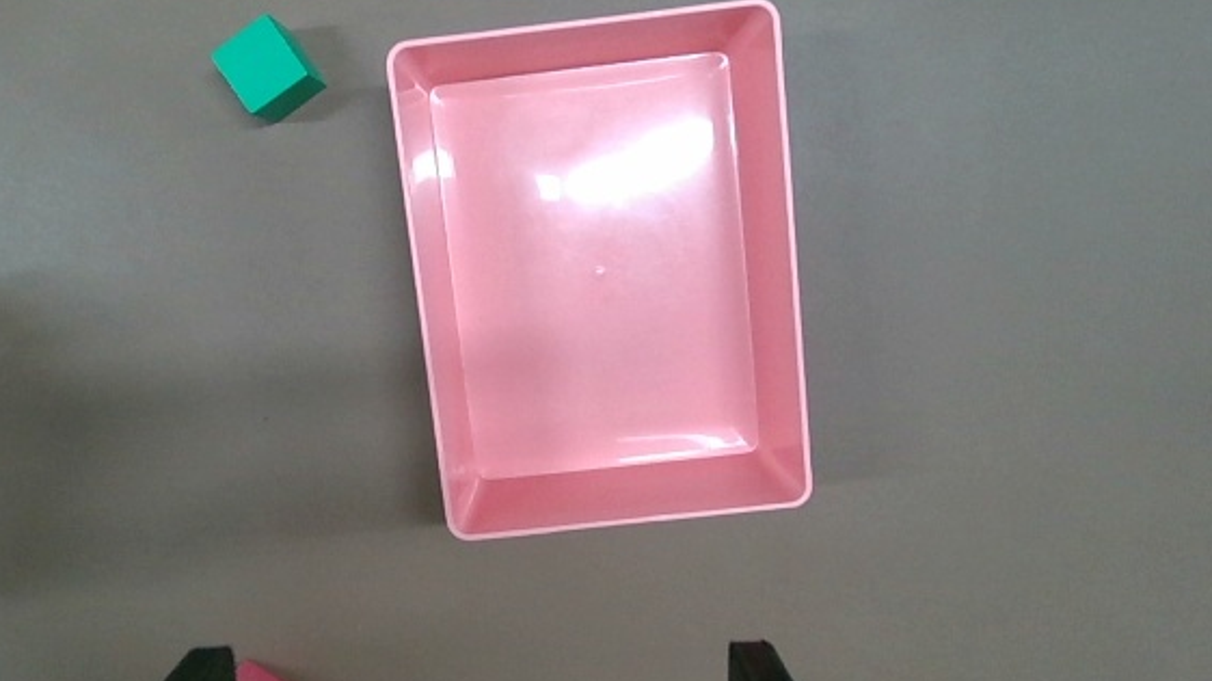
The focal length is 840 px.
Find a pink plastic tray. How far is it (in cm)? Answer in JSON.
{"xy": [599, 197], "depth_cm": 61.4}
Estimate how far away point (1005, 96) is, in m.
0.596
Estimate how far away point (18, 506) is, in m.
0.662
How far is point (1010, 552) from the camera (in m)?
0.647
